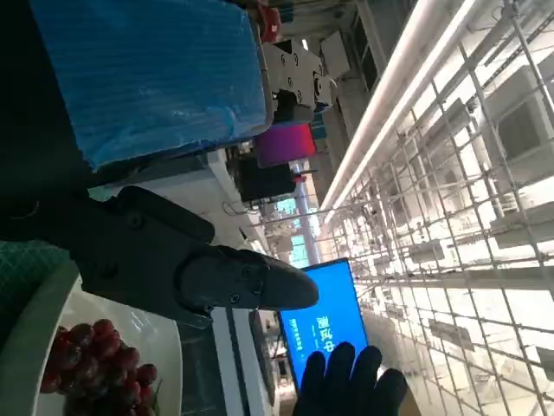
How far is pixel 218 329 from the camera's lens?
4.335 feet

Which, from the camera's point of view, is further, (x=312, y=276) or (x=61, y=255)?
(x=312, y=276)

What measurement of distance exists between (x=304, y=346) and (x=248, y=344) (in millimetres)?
231

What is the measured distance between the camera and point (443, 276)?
4012mm

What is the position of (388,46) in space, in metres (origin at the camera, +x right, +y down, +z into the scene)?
(1.207, -1.757, 3.620)

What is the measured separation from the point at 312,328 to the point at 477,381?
3.727m

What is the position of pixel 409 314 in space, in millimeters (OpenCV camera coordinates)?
(1971, 1528, 4967)

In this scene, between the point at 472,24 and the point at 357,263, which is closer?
the point at 472,24

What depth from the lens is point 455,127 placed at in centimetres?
331.2

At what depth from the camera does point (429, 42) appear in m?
3.046

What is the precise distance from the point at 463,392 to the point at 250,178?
161.29 inches

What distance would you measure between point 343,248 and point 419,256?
1.300 meters

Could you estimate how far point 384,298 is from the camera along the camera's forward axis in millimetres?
5421

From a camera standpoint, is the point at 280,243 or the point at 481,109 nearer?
the point at 481,109

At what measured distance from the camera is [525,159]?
268.6 cm

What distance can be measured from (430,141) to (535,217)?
1386mm

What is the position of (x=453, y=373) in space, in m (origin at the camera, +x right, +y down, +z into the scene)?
(2.299, 2.122, 4.359)

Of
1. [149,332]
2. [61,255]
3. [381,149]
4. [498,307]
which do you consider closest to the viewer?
[61,255]

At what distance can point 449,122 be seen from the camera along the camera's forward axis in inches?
129.32

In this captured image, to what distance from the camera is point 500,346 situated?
350.9 centimetres

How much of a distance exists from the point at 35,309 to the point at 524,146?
129.83 inches

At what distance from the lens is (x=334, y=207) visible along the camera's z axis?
5.378m

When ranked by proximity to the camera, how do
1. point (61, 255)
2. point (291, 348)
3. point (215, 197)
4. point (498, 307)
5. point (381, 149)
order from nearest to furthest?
point (61, 255) < point (291, 348) < point (215, 197) < point (498, 307) < point (381, 149)
